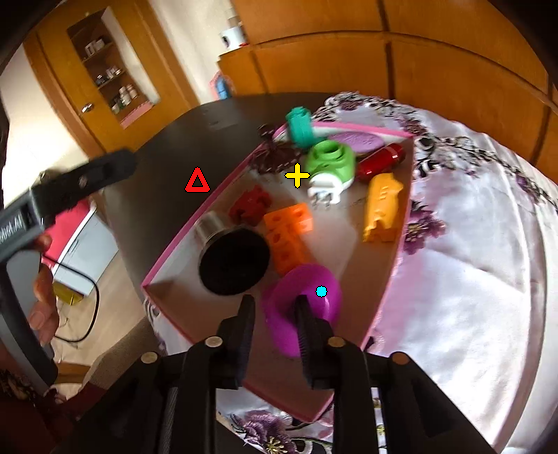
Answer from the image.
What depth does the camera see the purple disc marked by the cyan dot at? Approximately 4.8 in
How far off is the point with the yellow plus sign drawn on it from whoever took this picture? Approximately 9.7 in
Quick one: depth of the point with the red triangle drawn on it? Approximately 12.8 in
